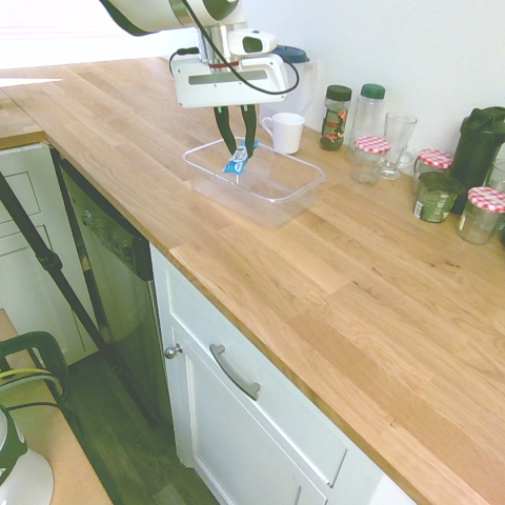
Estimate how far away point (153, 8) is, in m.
0.556
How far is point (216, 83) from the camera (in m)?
0.704
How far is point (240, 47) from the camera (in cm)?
64.9
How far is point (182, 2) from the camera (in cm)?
54.3
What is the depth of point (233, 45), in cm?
64.7
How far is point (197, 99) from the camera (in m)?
0.725
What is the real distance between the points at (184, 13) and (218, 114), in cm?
19.9
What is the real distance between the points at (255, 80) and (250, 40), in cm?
6.3
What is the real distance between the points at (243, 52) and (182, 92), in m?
0.140
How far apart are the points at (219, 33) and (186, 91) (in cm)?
12.4
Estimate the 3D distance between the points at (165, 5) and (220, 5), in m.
0.073
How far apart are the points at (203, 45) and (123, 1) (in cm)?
13.6
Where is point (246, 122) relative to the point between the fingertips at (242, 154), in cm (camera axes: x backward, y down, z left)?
4.6, -4.6, -1.3
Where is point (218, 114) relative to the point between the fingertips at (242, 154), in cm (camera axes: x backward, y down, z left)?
4.4, -6.2, 3.9
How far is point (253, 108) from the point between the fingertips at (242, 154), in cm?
9.3
